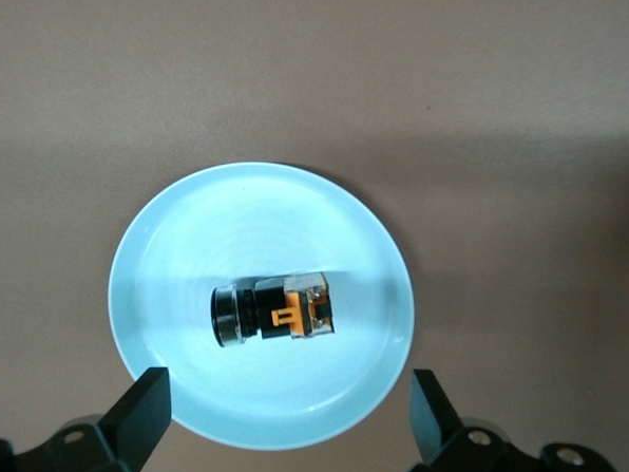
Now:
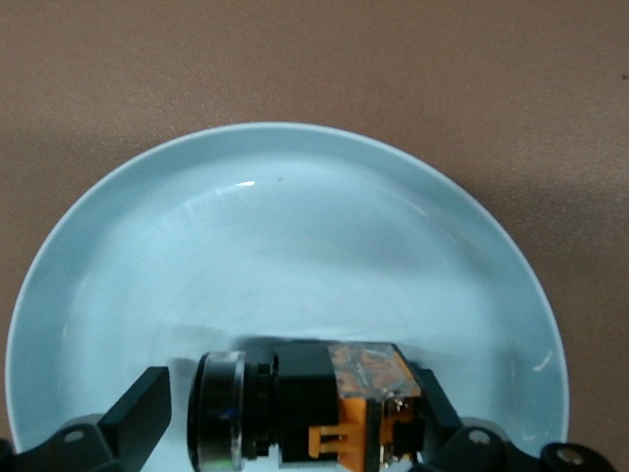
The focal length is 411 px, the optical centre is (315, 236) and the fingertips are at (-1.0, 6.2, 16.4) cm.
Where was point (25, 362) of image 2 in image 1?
[117, 304]
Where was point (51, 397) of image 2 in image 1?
[132, 321]
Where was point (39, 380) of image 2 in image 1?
[125, 313]
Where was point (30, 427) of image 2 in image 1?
[123, 337]
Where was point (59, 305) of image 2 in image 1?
[131, 275]
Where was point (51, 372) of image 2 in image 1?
[131, 307]
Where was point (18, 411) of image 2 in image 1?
[116, 329]
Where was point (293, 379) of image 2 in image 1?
[262, 291]
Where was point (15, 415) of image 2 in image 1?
[115, 331]
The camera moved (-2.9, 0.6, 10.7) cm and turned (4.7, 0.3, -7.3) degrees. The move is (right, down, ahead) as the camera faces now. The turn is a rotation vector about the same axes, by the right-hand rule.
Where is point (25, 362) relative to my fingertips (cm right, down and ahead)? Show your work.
Match in image 1: (117, 304)
Lens distortion: small
With the camera's turn undone = (117, 304) rotated by (-4.7, -0.3, 7.3) degrees = (102, 313)
Shift in x = 102 - 25 = 77 px
Pixels from centre = 102 - 315 = -213 px
Depth = (focal length · move right - pixels from centre · move ahead) / shift = (411 · (-2.9) - (-213) · 10.7) / 77 = (-1191.9 - (-2279.1)) / 77 = 1087.2 / 77 = 14.1 cm
Right of the camera ≈ -10.1 cm
Down from the camera ≈ 4.4 cm
Offset = (right, down, depth) - fingertips = (-10.1, 4.4, 14.1) - (-1.0, 6.2, 16.4) = (-9.1, -1.8, -2.3) cm
Is that point where the fingertips would close? no
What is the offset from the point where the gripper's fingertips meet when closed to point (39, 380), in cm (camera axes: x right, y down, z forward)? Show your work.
Match in image 1: (125, 313)
Lens distortion: small
With the camera's turn undone = (125, 313) rotated by (-4.7, -0.3, 7.3) degrees = (109, 323)
Shift in x = 109 - 39 = 70 px
Pixels from centre = 109 - 315 = -206 px
Depth = (focal length · move right - pixels from centre · move ahead) / shift = (411 · (-2.9) - (-206) · 10.7) / 70 = (-1191.9 - (-2204.2)) / 70 = 1012.3 / 70 = 14.5 cm
Right of the camera = (x - centre x) · depth / focal length = (39 - 315) · 14.5 / 411 = -9.7 cm
Down from the camera = (y - centre y) · depth / focal length = (380 - 236) · 14.5 / 411 = 5.1 cm
Offset = (right, down, depth) - fingertips = (-9.7, 5.1, 14.5) - (-1.0, 6.2, 16.4) = (-8.7, -1.1, -1.9) cm
Is that point where the fingertips would close? no
